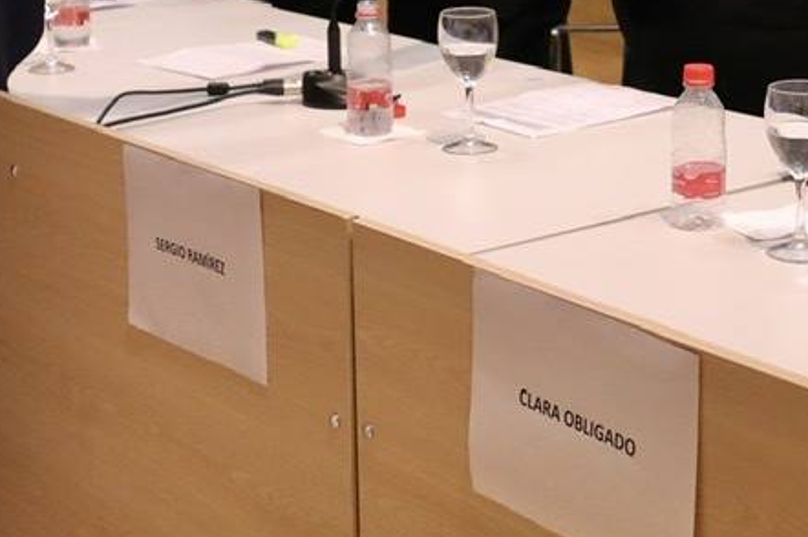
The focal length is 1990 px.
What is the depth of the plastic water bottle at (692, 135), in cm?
196.4
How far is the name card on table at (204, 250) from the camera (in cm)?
203.9
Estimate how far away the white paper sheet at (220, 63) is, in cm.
267.0
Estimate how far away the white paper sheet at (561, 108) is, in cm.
239.3
